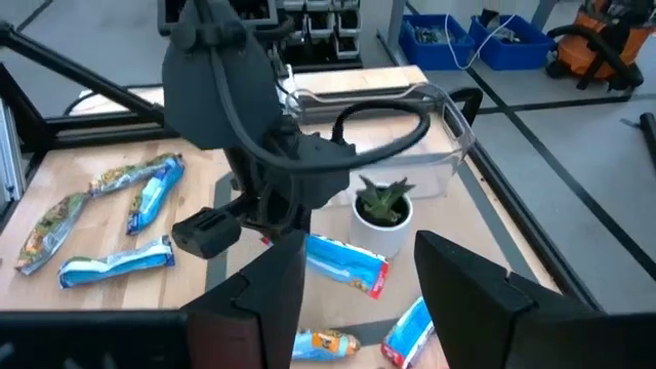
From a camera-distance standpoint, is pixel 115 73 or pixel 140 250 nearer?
pixel 140 250

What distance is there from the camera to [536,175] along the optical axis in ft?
5.698

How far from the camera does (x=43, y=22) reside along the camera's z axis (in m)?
2.806

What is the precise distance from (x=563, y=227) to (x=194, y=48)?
178.4cm

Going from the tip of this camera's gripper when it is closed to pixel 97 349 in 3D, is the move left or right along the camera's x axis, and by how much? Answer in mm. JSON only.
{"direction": "left", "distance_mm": 36}

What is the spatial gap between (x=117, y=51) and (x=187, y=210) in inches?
104.58

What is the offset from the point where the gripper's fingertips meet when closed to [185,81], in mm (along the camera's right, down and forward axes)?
(-88, -75, 67)

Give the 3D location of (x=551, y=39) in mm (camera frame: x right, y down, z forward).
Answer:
(1657, -1097, 2444)

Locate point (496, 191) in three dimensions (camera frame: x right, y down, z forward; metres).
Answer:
(0.263, 0.007, 0.519)

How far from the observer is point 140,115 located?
1.954 feet

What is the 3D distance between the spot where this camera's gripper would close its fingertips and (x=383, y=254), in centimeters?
33.3

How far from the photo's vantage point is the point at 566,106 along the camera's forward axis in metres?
2.194

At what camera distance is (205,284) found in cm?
41.3

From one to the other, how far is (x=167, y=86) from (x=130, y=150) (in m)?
0.477

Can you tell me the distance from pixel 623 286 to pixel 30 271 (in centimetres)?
182.6

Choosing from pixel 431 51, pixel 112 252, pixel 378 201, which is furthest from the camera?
pixel 431 51

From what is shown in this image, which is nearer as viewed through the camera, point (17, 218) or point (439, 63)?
point (17, 218)

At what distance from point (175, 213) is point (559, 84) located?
109.61 inches

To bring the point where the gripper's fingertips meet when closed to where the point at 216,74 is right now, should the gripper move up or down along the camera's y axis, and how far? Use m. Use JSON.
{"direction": "up", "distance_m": 0.078}

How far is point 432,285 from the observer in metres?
0.092

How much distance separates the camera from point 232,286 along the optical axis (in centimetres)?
6.6

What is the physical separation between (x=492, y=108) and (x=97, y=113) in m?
2.188

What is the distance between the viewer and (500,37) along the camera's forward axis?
8.211 ft

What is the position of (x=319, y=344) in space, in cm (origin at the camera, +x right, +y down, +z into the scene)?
(-1.0, 16.4, 34.3)

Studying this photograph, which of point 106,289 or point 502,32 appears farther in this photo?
point 502,32

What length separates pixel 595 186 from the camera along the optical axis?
1695 millimetres

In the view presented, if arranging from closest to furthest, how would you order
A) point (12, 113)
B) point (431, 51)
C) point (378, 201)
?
point (378, 201) < point (12, 113) < point (431, 51)
